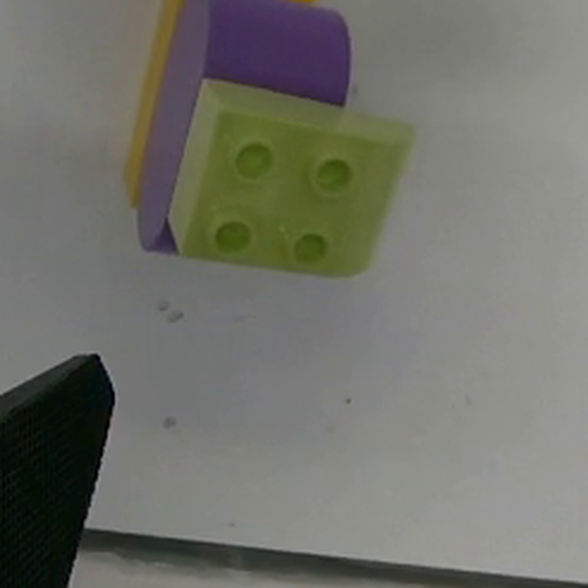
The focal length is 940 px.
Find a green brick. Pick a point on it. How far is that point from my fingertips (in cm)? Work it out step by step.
Where the fingertips would meet: at (347, 373), depth ≈ 14.9 cm
Green brick: at (288, 178), depth ≈ 18.3 cm
Ahead = object depth − fingertip depth = 18.3 − 14.9 = 3.4 cm
Right of the fingertips ≈ -1.3 cm
Down from the fingertips ≈ -3.4 cm
Straight-line distance = √(ahead² + right² + down²) = √(3.4² + (-1.3)² + (-3.4)²) = 5.0 cm
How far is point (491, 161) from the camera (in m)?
0.289
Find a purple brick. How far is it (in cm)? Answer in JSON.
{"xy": [240, 34], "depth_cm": 18.9}
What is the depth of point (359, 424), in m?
0.322
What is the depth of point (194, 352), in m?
0.286
